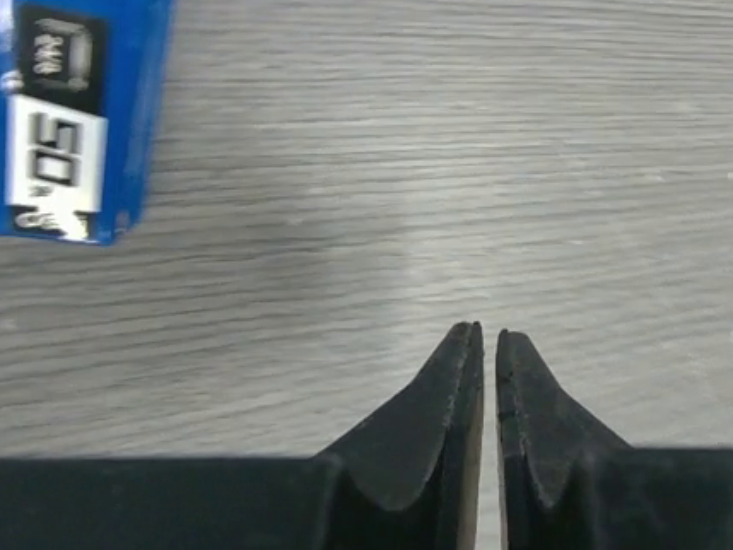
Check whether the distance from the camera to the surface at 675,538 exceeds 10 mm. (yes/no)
Yes.

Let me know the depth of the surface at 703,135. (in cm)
22 cm.

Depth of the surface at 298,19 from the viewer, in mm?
175 mm.

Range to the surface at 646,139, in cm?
21 cm.

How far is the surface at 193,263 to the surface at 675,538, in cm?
16 cm.

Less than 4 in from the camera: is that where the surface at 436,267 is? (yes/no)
No.

